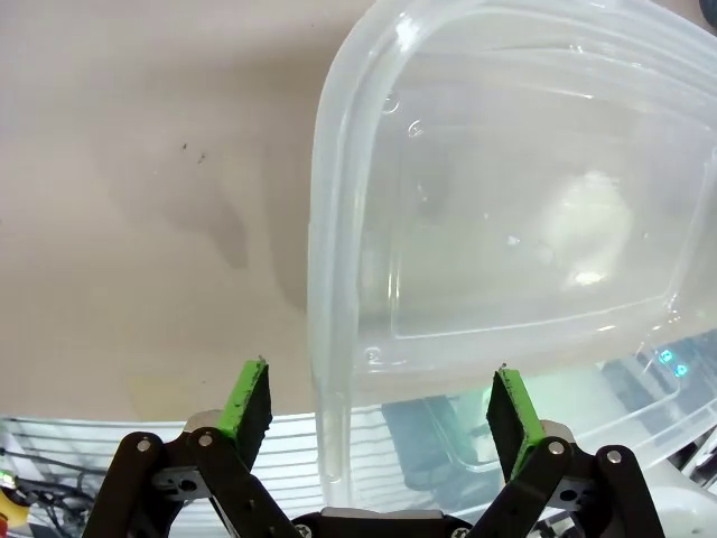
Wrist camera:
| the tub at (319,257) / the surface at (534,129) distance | 116mm |
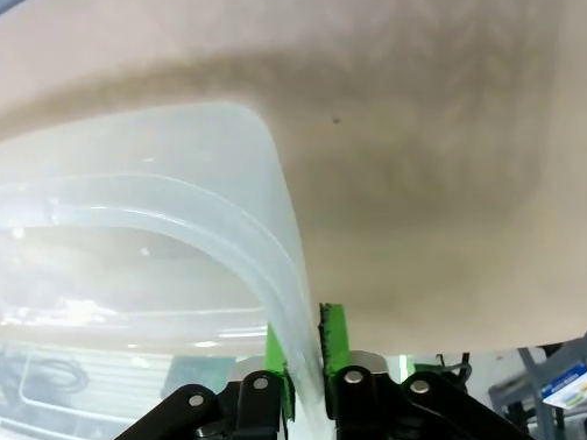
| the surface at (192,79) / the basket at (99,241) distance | 110mm |
